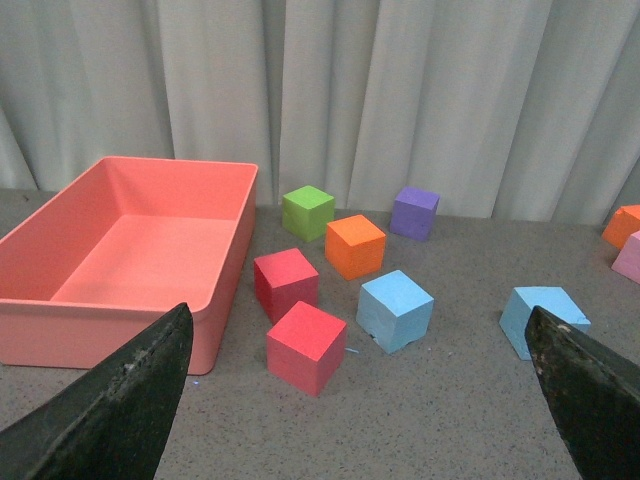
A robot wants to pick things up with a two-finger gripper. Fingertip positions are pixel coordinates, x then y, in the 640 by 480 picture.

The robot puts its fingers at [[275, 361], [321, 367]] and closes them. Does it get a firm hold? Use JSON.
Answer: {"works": false, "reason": "too_narrow"}

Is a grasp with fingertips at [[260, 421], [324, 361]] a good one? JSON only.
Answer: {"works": false, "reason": "finger_hits_object"}

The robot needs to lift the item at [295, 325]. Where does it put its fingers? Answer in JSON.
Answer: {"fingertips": [[263, 354], [350, 349]]}

